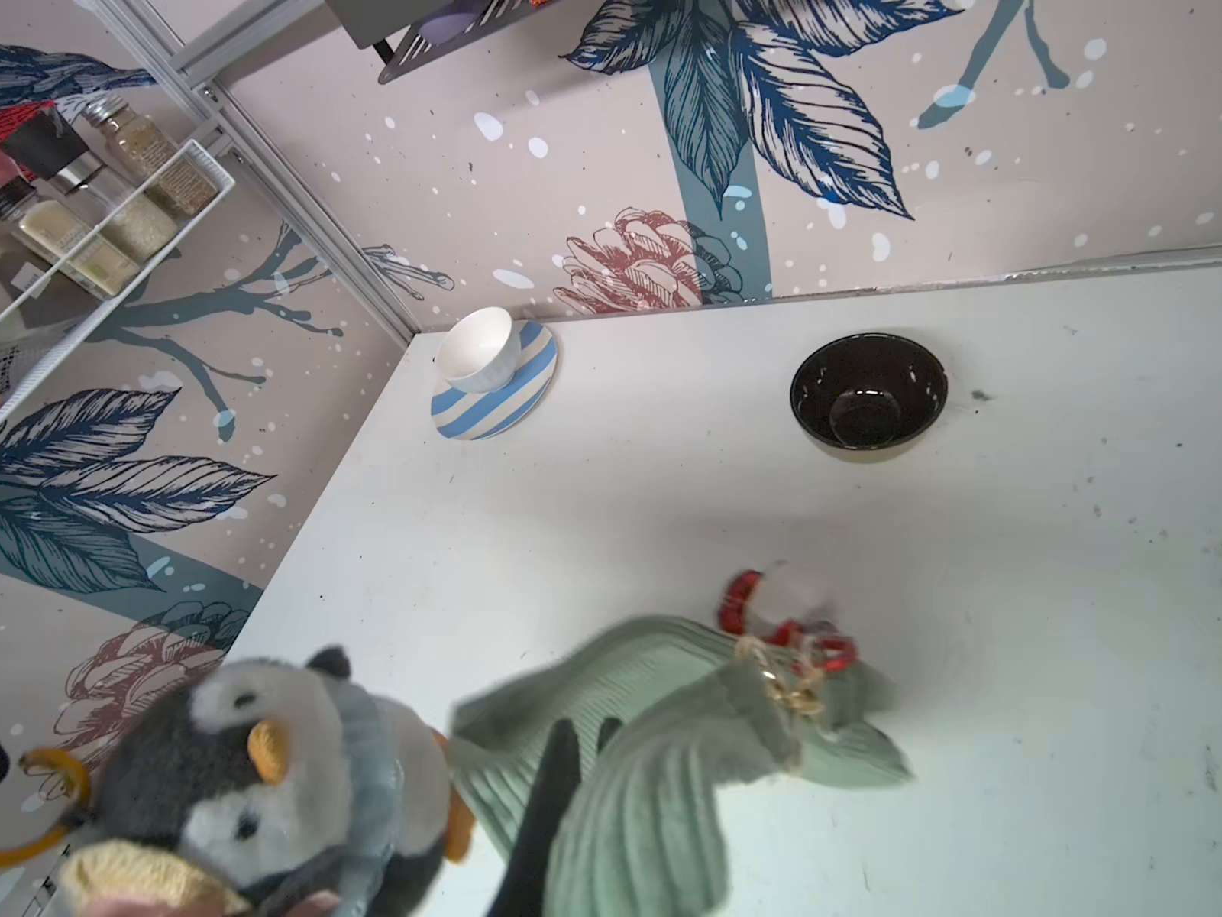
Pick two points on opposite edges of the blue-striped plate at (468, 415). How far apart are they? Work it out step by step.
Actual size ≈ 19.5 cm
Opposite edges: (437, 429), (557, 348)
Apparent size = √((557 − 437)² + (429 − 348)²) = 145 px
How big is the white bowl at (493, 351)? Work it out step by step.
Actual size ≈ 11.4 cm
Opposite edges: (478, 311), (478, 392)
Apparent size = 392 − 311 = 81 px
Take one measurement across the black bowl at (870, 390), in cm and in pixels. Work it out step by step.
Actual size ≈ 9.5 cm
Opposite edges: (868, 333), (868, 449)
Apparent size = 449 − 333 = 116 px
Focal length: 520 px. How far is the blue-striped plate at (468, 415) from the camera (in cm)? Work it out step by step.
Depth = focal length × actual size / apparent size = 520 × 19.5 / 145 = 69.9 cm
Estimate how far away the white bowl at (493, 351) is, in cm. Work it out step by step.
Depth = focal length × actual size / apparent size = 520 × 11.4 / 81 = 73.2 cm
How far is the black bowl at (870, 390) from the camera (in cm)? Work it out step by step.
Depth = focal length × actual size / apparent size = 520 × 9.5 / 116 = 42.6 cm
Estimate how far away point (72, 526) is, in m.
0.588
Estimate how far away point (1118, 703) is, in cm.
30.9
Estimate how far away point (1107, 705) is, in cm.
31.1
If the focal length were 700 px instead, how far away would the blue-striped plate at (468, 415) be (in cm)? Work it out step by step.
Depth = focal length × actual size / apparent size = 700 × 19.5 / 145 = 94.1 cm
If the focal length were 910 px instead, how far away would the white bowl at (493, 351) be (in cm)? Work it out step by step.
Depth = focal length × actual size / apparent size = 910 × 11.4 / 81 = 128.1 cm
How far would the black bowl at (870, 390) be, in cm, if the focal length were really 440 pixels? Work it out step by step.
Depth = focal length × actual size / apparent size = 440 × 9.5 / 116 = 36.0 cm
